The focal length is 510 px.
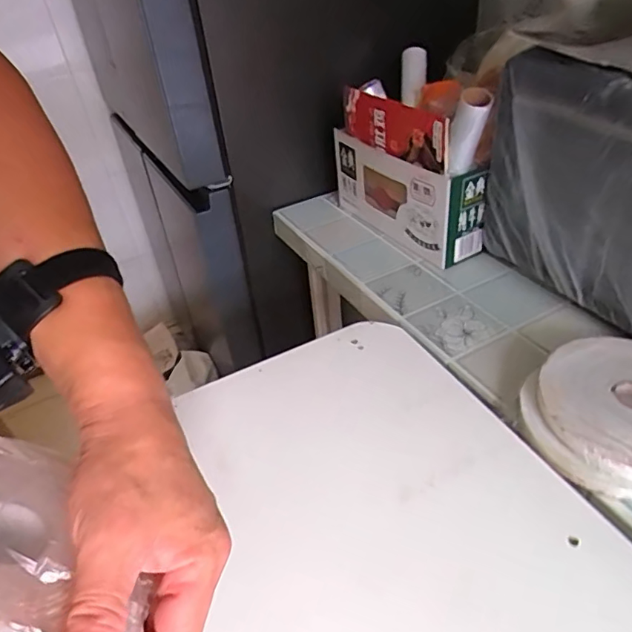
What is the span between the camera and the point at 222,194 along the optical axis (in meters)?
0.87

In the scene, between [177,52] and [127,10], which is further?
[127,10]

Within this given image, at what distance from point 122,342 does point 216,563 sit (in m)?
0.13

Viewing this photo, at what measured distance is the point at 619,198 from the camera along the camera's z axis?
0.53 m

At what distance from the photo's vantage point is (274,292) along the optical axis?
1.03 metres

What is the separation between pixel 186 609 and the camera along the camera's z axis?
0.26 meters

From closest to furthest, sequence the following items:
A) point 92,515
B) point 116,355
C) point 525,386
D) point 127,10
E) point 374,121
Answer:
point 92,515 → point 116,355 → point 525,386 → point 374,121 → point 127,10

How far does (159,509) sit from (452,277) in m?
0.58

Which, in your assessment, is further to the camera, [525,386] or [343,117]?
[343,117]

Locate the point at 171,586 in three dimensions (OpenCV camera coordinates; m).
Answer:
(-0.074, 0.138, 0.259)

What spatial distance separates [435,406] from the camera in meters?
0.54

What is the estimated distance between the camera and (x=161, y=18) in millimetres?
697

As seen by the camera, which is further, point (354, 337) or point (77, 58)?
point (77, 58)

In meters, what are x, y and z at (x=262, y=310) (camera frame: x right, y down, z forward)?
(-0.111, -0.012, 1.047)

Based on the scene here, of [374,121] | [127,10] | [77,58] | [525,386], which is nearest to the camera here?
[525,386]

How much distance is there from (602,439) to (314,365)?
305 millimetres

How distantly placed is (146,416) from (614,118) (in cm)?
49.7

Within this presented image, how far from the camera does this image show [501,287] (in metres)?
0.72

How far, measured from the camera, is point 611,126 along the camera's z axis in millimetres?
480

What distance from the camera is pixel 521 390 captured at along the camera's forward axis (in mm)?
538

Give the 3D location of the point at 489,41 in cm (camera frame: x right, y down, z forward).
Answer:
(26.6, -42.0, 77.4)

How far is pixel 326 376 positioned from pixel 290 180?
55.5 cm

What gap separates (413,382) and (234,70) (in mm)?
732
